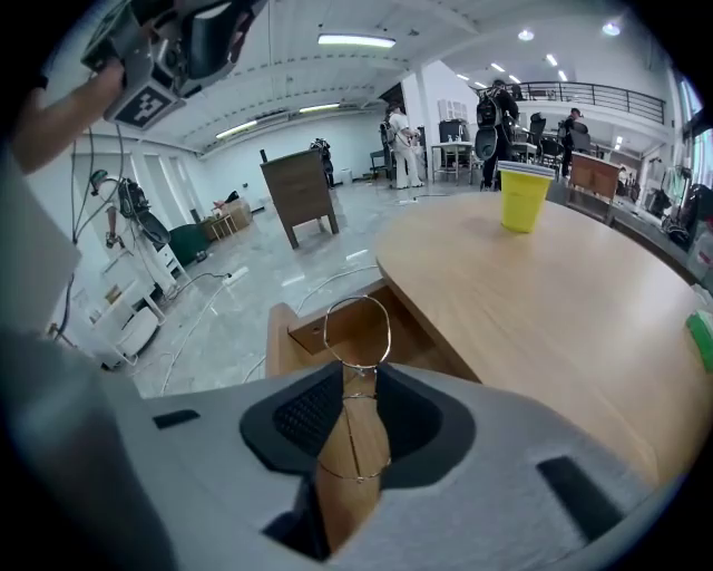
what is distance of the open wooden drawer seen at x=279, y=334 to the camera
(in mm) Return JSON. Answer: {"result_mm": 175}
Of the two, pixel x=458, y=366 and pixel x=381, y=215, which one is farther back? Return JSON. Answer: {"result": "pixel x=381, y=215"}
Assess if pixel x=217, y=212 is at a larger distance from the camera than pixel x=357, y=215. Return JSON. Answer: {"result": true}
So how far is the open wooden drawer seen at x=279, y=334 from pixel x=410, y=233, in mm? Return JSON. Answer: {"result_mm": 203}
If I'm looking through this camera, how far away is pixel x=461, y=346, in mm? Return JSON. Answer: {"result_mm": 84}
